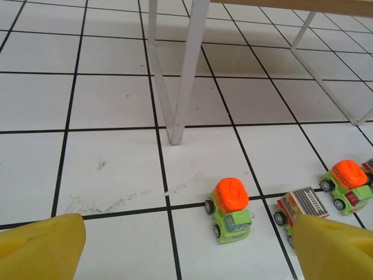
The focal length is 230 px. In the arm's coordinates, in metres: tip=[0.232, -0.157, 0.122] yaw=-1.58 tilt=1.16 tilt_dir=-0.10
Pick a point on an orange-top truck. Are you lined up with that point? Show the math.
Orange-top truck: at (231, 209)
Going straight down, the gripper lands at: (160, 276)
Error right in the picture: about 0.054 m
Error up in the picture: about 0.046 m
Picture right, in the arm's axes = (cos(yaw), sin(yaw)) = (cos(-1.58), sin(-1.58)) = (-0.009, -1.000)
Picture up, in the arm's axes = (-sin(yaw), cos(yaw)) = (1.000, -0.009)
Move = error right * picture right + error up * picture up = 0.054 * (-0.009, -1.000) + 0.046 * (1.000, -0.009) = (0.046, -0.054) m
Goal = tip + move = (0.232, -0.157) + (0.046, -0.054) = (0.278, -0.211) m
Length of the move = sqrt(0.046^2 + (-0.054)^2) = 0.071 m
Lined up (within 0.02 m)? 0.071 >= 0.02, so no
